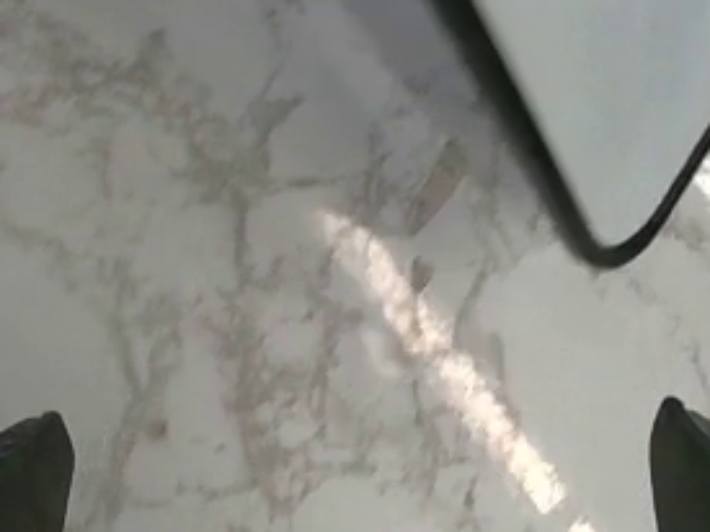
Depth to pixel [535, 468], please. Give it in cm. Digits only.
26.1
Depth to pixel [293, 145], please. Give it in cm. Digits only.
24.1
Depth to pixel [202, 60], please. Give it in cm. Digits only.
23.4
